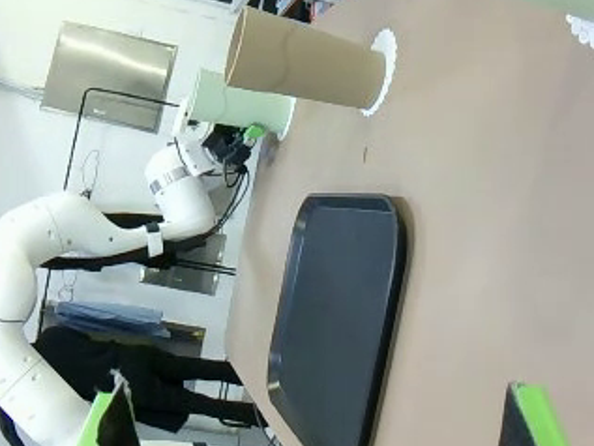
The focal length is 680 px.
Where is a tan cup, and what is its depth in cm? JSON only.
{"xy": [278, 55], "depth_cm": 65.1}
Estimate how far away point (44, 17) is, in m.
4.302
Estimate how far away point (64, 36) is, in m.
4.312
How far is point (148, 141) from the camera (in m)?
4.392
